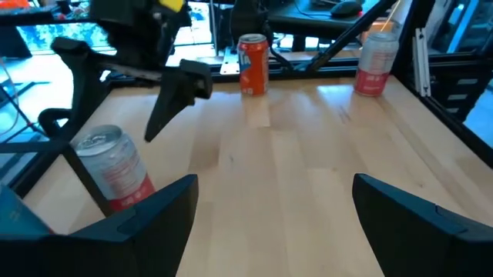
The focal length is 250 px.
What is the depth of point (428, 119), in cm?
47.4
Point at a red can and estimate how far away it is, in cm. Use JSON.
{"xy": [380, 46], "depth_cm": 47.8}
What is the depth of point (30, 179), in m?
0.384
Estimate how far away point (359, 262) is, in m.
0.279
